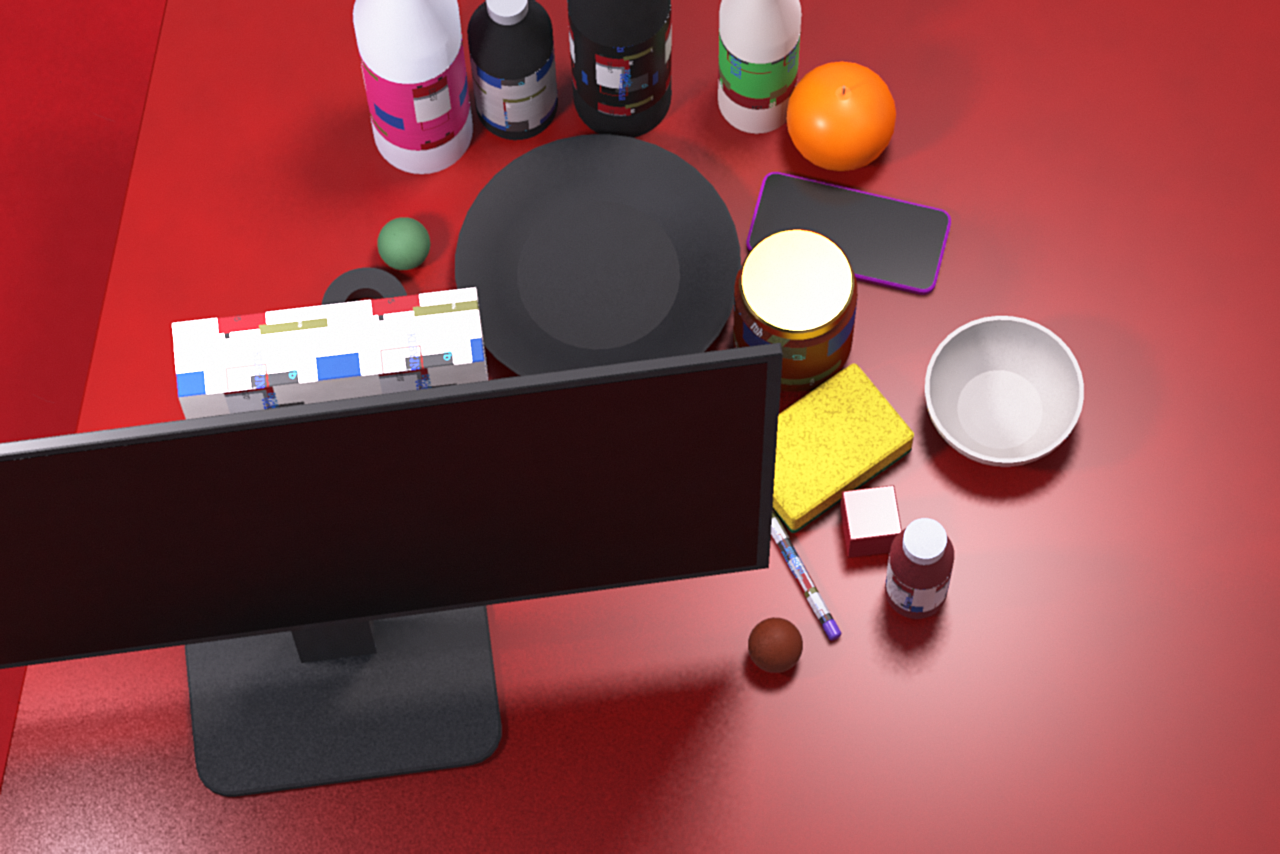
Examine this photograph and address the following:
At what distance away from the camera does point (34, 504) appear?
2.23 meters

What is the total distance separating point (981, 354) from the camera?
105.94 inches

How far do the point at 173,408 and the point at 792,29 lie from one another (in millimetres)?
538

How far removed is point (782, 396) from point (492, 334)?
22.1 cm

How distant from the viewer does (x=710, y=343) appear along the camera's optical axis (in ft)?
8.81

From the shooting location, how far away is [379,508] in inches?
91.31

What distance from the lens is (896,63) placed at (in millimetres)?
2798

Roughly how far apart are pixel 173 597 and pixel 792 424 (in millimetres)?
497

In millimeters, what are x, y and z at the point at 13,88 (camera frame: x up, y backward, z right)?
(344, -3685, -637)

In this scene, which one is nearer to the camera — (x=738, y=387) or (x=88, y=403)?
(x=738, y=387)

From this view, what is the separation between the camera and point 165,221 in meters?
2.75

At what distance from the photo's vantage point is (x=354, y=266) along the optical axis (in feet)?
8.99

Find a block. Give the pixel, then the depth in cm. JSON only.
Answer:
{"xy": [870, 520], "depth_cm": 261.8}

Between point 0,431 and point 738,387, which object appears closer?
point 738,387

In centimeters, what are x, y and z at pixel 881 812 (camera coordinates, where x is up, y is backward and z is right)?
(-27.4, -257.6, 17.2)

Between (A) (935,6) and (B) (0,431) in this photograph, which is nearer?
(A) (935,6)

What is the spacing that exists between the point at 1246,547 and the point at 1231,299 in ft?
0.65

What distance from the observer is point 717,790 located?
8.476 feet
